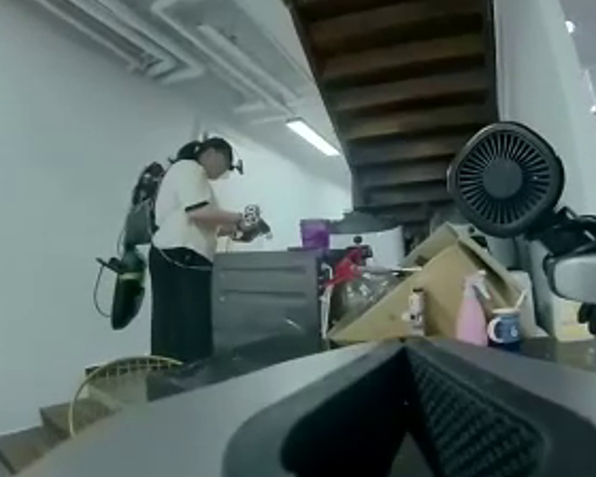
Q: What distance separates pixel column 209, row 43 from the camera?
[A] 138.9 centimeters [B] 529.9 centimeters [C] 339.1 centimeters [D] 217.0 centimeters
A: D
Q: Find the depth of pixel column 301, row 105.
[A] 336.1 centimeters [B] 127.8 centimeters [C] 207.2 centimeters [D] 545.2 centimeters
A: A
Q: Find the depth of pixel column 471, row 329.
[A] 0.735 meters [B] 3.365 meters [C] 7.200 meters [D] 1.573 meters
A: A
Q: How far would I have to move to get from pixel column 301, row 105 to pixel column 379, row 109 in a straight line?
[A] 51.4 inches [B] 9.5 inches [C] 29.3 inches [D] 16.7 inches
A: A
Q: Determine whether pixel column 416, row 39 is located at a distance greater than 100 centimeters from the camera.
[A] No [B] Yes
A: B
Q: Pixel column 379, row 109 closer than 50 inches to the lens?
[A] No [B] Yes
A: A
